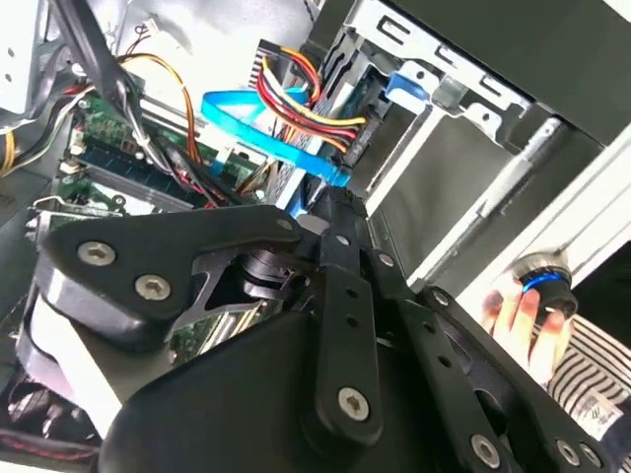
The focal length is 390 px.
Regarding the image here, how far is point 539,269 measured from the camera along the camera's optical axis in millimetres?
409

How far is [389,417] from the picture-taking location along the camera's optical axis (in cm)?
7.2

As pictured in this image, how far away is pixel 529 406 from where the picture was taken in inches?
3.46

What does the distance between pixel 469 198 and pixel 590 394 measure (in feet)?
1.900

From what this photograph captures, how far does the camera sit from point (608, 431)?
57.7 cm

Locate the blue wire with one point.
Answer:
(256,134)

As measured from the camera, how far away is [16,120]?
21.4 cm

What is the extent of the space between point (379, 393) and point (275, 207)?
0.066m

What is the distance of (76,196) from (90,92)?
0.092 metres

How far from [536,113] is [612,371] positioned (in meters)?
0.644

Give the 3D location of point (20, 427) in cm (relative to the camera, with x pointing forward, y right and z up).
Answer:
(30.4, -23.0, -15.1)

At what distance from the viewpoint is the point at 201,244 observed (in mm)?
87

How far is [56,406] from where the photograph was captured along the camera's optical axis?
1.075ft

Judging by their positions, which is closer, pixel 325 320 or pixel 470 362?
pixel 325 320

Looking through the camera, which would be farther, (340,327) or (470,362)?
(470,362)

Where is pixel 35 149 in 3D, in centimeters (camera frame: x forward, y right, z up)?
(30.3, -21.8, 6.7)

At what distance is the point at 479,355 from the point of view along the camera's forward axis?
0.342 feet
